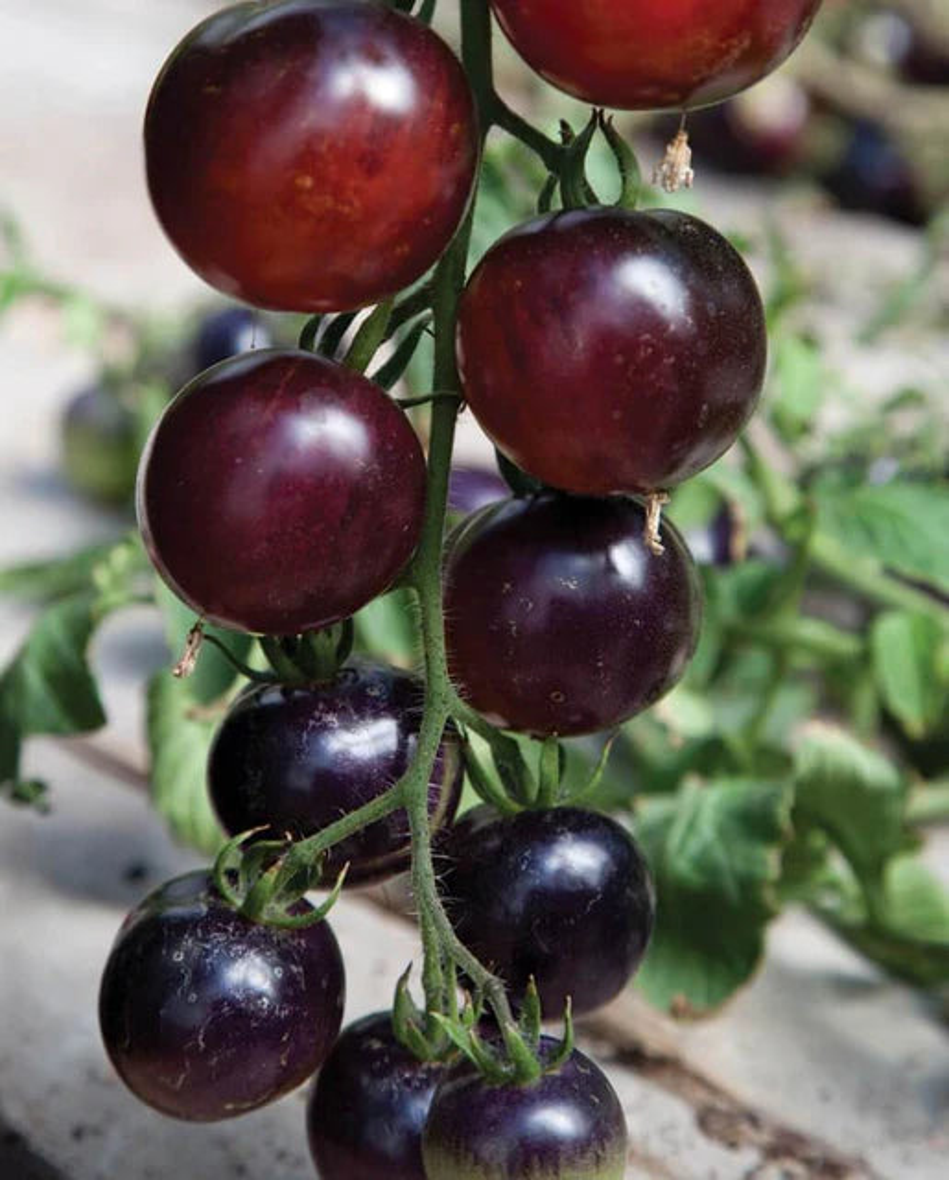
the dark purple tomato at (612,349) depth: 26 cm
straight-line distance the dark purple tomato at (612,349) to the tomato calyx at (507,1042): 7 cm
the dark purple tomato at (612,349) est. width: 3 cm
